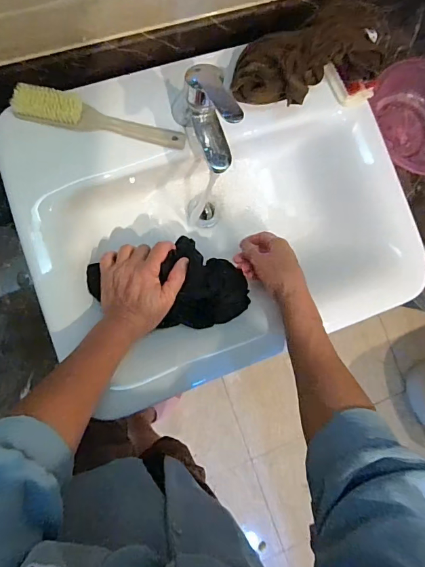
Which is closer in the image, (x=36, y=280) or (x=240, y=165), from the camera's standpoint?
(x=36, y=280)

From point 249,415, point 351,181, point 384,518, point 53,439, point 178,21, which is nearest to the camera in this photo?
point 384,518

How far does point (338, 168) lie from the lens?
0.619 m

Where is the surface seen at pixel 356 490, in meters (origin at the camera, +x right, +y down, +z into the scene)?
(0.119, 0.167, 0.364)

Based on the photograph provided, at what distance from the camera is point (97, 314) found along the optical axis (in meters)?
0.537

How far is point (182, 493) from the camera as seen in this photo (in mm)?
479

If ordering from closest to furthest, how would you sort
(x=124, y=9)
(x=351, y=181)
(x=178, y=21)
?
(x=124, y=9), (x=178, y=21), (x=351, y=181)

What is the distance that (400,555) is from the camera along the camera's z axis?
1.021ft

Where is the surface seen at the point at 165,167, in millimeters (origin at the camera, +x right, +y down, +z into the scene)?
(-69, -172, 541)

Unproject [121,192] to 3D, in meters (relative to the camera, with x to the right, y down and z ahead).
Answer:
(-0.143, -0.150, 0.593)

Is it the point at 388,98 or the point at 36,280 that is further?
the point at 388,98

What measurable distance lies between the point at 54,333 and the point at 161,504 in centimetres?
23.2

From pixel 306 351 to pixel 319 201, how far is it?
29.2 centimetres

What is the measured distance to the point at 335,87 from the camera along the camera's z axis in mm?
554

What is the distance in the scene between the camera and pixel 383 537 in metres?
0.325

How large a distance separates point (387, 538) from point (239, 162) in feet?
1.660

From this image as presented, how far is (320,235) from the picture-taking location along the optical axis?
671 millimetres

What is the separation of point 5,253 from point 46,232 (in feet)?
0.366

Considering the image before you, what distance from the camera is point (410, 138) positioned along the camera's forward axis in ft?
2.286

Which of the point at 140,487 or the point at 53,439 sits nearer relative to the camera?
the point at 53,439

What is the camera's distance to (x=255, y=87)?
496 millimetres

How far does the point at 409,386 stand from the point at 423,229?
855 mm

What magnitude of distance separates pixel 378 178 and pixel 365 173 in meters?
0.021
